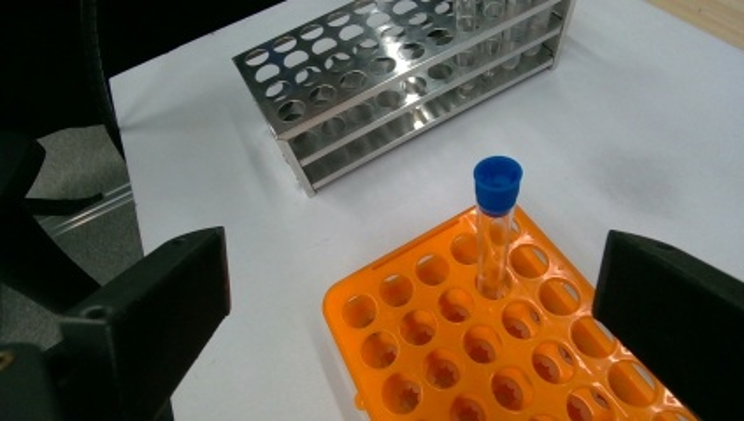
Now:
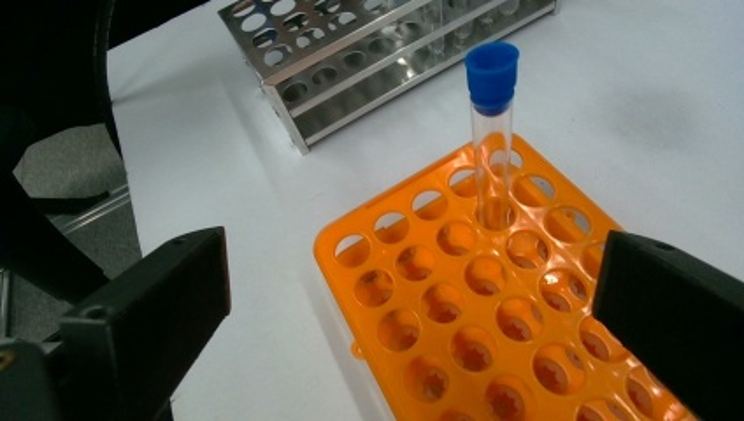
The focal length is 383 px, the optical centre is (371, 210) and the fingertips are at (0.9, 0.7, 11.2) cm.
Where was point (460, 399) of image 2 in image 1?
out of view
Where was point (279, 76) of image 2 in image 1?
[292, 132]
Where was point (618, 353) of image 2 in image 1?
out of view
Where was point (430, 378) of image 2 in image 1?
out of view
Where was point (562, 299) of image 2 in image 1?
[552, 363]
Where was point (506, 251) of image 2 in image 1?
[502, 321]
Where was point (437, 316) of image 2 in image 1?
[437, 381]
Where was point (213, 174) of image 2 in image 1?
[220, 211]
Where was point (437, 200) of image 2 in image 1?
[440, 266]
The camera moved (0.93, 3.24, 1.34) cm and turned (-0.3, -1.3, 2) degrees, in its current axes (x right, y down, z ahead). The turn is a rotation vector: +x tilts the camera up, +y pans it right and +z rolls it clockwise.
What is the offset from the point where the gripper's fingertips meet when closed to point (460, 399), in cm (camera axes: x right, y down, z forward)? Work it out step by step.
In image 1: out of view, so can't triangulate
Estimated depth ≈ 14.5 cm
Right of the camera = (x - centre x) · depth / focal length = (460 - 371) · 14.5 / 383 = 3.4 cm
Down from the camera = (y - centre y) · depth / focal length = (399 - 210) · 14.5 / 383 = 7.2 cm
Offset = (right, down, depth) - fingertips = (3.4, 7.2, 14.5) - (0.9, 0.7, 11.2) = (2.5, 6.5, 3.3) cm
Between the fingers? no
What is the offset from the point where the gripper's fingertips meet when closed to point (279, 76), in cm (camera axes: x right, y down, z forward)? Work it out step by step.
In image 1: (292, 132)
Lens distortion: small
With the camera's turn undone = (292, 132) rotated by (0.3, 1.3, -2) degrees = (298, 133)
Disparity in y = 133 - 76 = 57 px
Pixels from centre = 133 - 210 = -77 px
Depth = (focal length · move down - pixels from centre · move ahead) / disparity = (383 · 3.24 - (-77) · 1.34) / 57 = (1240.92 - (-103.18)) / 57 = 1344.1 / 57 = 23.6 cm
Right of the camera = (x - centre x) · depth / focal length = (279 - 371) · 23.6 / 383 = -5.7 cm
Down from the camera = (y - centre y) · depth / focal length = (76 - 210) · 23.6 / 383 = -8.3 cm
Offset = (right, down, depth) - fingertips = (-5.7, -8.3, 23.6) - (0.9, 0.7, 11.2) = (-6.6, -9.0, 12.4) cm
Between the fingers? no
